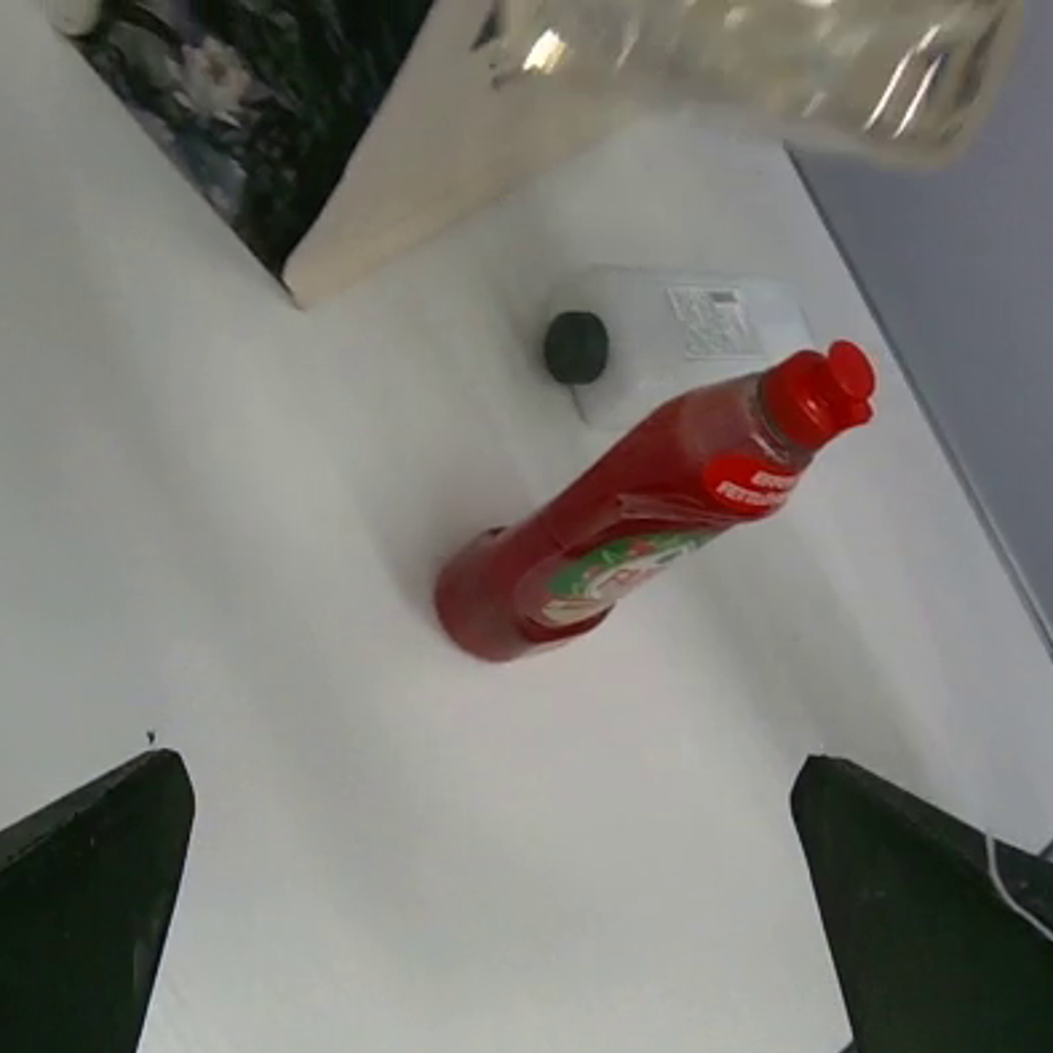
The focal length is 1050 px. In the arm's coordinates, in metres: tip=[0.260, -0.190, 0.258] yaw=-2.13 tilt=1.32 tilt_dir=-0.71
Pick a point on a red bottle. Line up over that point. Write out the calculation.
Red bottle: pixel (640, 509)
Where the gripper would land: (120, 965)
Error right in the image ≈ 0.124 m
Error up in the image ≈ 0.150 m
Image right, in the arm's axes = (cos(yaw), sin(yaw)) = (cos(-2.13), sin(-2.13)) = (-0.531, -0.848)
Image up, in the arm's axes = (-sin(yaw), cos(yaw)) = (0.848, -0.531)
Move = error right × image right + error up × image up = 0.124 × (-0.531, -0.848) + 0.150 × (0.848, -0.531) = (0.061, -0.185) m
Target = tip + move = (0.260, -0.190) + (0.061, -0.185) = (0.321, -0.375) m
Length of the move = √(0.061² + (-0.185)²) = 0.195 m
Already lined up (within 0.02 m)? 0.195 ≥ 0.02, so no
